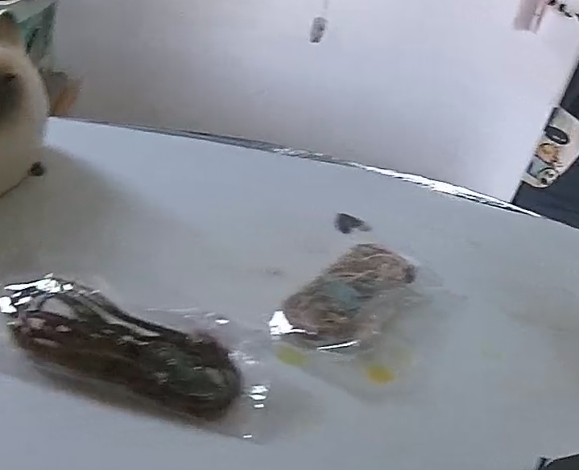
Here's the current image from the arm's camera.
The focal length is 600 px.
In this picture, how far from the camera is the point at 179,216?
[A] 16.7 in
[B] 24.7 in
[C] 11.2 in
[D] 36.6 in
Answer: A
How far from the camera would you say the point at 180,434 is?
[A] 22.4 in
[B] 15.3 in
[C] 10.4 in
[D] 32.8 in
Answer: C
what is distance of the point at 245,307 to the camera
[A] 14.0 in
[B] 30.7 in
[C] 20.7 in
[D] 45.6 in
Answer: A
